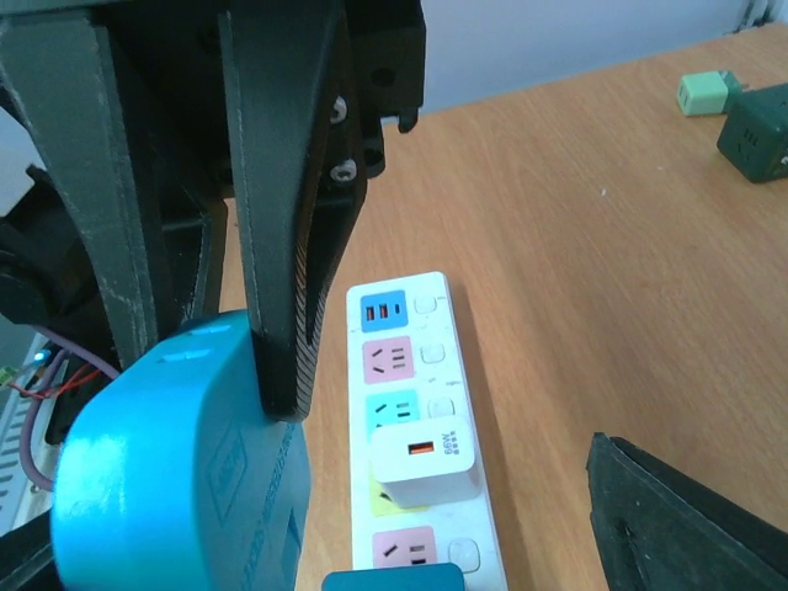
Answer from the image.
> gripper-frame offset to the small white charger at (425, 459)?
0.015 m right, 0.102 m down and 0.103 m forward
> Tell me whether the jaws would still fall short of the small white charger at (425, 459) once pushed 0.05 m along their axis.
yes
